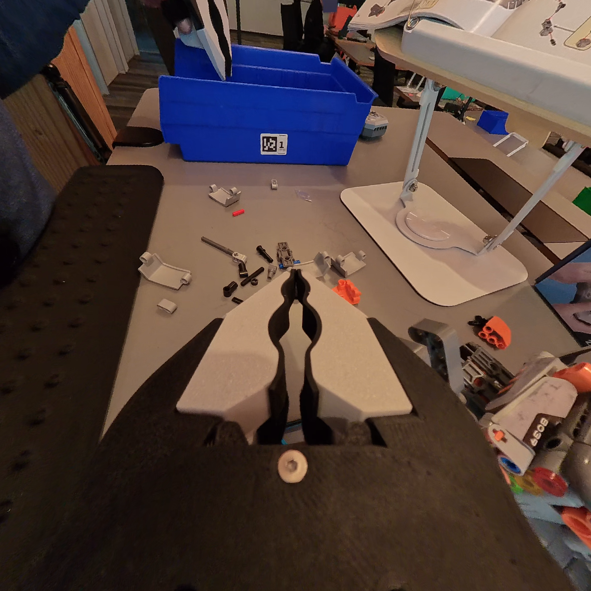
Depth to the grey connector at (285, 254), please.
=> Maybe 273 mm.
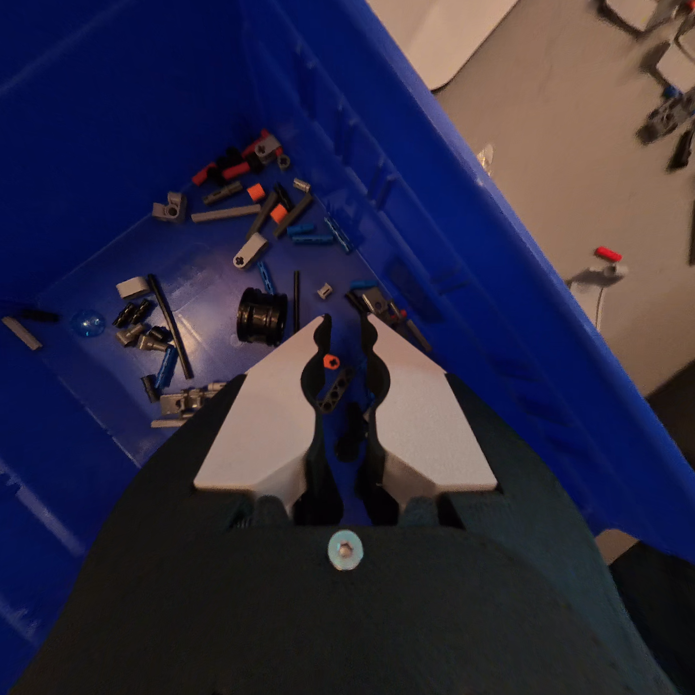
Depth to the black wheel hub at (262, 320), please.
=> Maybe 149 mm.
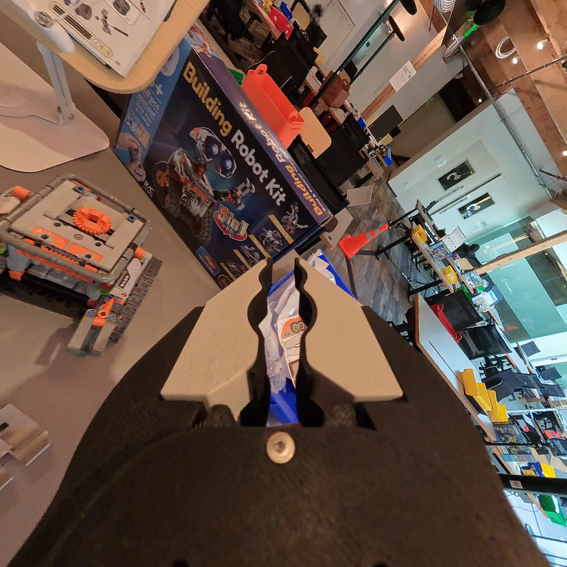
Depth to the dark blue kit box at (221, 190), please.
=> Maybe 342 mm.
